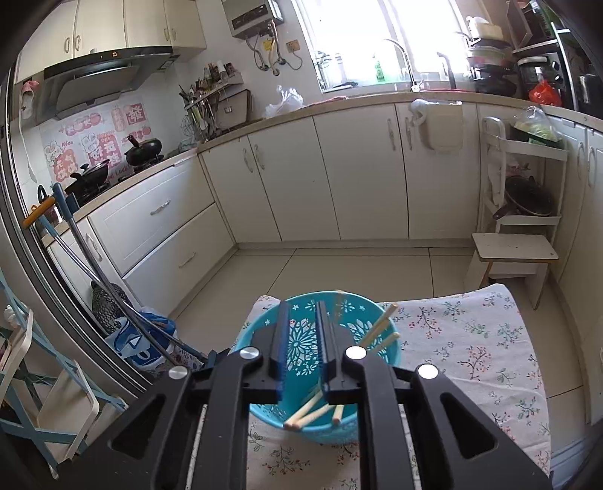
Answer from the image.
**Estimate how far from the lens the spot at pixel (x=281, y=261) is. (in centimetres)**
It's about 139.9 cm away.

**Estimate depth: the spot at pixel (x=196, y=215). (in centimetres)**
That's 128.5 cm.

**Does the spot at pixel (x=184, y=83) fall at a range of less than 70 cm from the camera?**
no

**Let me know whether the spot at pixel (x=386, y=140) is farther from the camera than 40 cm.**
yes

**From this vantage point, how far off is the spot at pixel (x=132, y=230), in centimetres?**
That's 88.9 cm.

